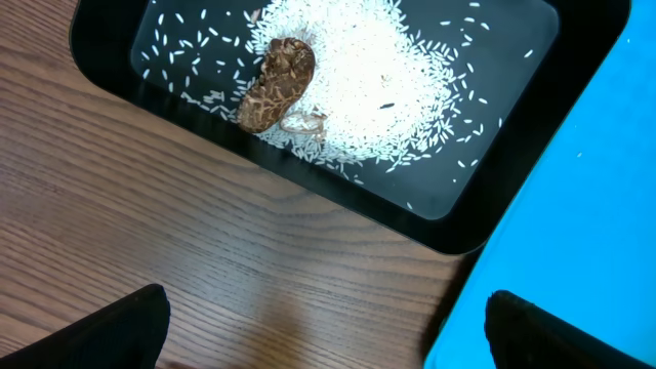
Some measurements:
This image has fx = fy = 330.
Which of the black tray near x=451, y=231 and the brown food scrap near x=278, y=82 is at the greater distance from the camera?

the black tray

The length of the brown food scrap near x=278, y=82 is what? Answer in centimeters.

about 6 cm

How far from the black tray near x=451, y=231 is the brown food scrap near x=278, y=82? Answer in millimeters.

about 158 mm

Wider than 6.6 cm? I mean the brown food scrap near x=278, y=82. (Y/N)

N

